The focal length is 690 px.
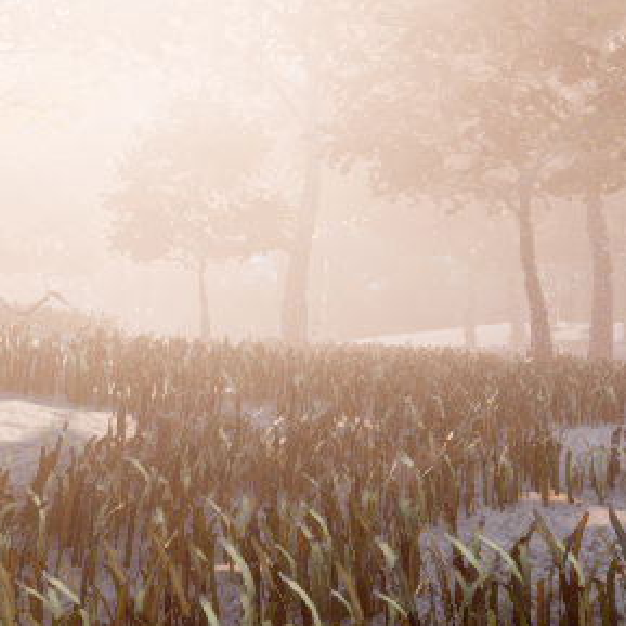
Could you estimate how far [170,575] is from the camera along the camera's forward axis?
593 centimetres

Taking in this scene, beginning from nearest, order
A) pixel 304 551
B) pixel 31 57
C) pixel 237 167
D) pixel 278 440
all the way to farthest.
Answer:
pixel 304 551
pixel 278 440
pixel 31 57
pixel 237 167

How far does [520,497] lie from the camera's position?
38.2 feet

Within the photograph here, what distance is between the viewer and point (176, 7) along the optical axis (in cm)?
2745

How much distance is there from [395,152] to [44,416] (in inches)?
856

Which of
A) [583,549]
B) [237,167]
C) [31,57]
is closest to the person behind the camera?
[583,549]

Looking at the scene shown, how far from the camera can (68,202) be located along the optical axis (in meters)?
55.3

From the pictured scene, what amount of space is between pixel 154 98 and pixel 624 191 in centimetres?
4251

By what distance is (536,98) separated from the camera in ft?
85.8

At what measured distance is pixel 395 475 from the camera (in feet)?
36.9

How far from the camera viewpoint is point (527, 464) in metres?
13.4

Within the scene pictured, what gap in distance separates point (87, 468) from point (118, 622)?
3869mm

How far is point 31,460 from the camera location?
11.7 meters

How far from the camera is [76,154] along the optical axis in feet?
195

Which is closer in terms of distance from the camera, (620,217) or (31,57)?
(31,57)

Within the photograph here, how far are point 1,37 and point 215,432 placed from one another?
21257 millimetres

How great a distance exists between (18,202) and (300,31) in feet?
96.6

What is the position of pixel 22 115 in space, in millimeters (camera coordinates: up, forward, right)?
(9198, 33337, -13475)

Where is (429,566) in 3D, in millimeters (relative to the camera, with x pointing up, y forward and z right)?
(-3103, 8360, 1450)

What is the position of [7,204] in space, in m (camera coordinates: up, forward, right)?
(7.99, 52.74, -22.47)

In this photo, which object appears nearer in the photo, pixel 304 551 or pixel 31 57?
pixel 304 551

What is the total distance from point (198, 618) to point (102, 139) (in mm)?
54371

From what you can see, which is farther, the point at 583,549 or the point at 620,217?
the point at 620,217
